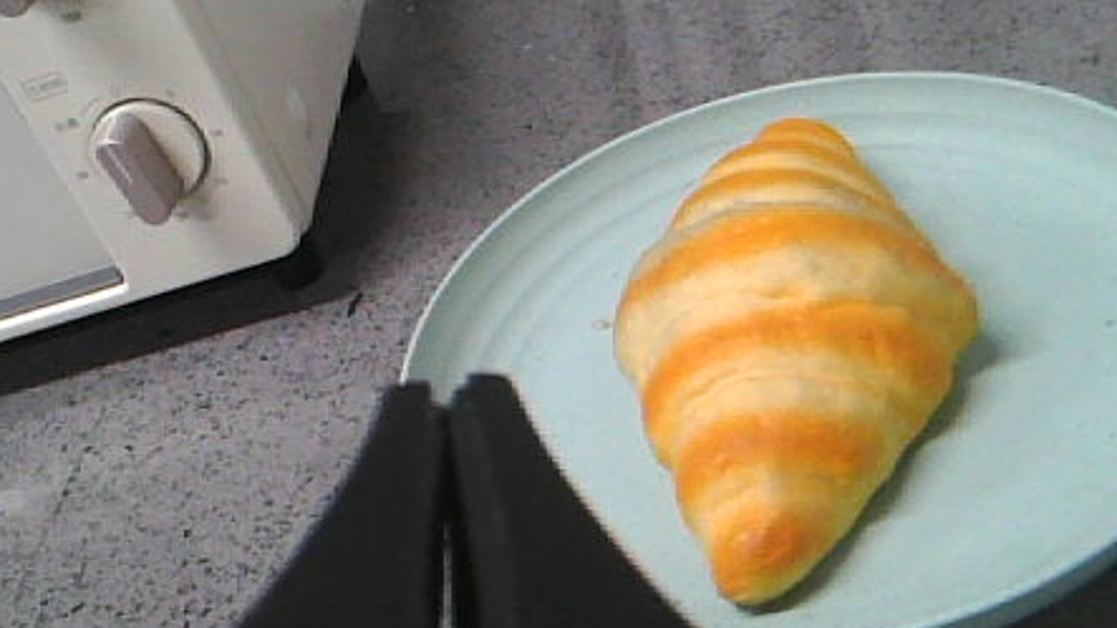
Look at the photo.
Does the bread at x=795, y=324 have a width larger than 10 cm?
no
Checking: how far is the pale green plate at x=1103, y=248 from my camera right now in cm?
~30.2 cm
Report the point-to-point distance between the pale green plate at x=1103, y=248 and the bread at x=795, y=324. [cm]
~9.2 cm
